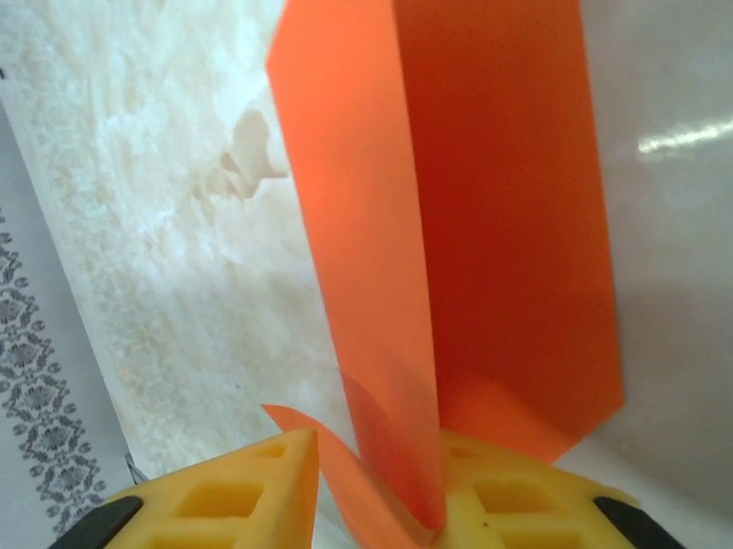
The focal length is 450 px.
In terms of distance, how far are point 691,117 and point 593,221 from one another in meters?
0.021

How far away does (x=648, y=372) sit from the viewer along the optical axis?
84mm

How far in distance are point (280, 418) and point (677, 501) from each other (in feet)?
0.523

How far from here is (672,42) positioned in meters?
0.068

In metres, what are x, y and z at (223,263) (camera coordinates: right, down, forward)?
(-0.065, -0.007, 0.206)

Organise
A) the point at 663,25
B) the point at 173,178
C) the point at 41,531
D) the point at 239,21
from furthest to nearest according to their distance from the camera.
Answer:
the point at 41,531 → the point at 173,178 → the point at 239,21 → the point at 663,25

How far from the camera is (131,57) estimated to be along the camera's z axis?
21.5 cm

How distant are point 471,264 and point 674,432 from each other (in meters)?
0.051

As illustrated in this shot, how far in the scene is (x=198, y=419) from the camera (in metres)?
0.307

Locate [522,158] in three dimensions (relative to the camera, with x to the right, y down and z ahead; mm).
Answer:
(27, -21, 77)

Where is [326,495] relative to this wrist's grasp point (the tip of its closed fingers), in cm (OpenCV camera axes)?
(-1.8, 6.0, 10.4)

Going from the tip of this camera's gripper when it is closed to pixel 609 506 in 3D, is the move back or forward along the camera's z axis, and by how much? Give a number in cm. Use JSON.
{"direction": "back", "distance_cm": 3.3}

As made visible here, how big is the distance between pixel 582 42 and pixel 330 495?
0.611 feet

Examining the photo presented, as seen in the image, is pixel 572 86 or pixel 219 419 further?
pixel 219 419

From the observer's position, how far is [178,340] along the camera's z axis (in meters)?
0.290

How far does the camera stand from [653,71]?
7.1 centimetres

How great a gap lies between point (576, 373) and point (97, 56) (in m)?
0.286

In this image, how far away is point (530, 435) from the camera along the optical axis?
0.297ft

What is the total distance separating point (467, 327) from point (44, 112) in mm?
445

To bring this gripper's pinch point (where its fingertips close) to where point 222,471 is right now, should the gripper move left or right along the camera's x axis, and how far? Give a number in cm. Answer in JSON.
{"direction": "left", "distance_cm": 2.3}

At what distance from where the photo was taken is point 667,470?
87 millimetres

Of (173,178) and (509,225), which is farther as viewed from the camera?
(173,178)

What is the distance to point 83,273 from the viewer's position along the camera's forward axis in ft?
1.496

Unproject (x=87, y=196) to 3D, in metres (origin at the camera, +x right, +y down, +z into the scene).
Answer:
(-0.221, -0.066, 0.353)

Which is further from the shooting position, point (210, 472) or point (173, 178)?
point (173, 178)

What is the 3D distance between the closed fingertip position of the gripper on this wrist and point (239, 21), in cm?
13.6

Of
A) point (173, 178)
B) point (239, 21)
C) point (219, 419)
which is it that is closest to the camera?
point (239, 21)
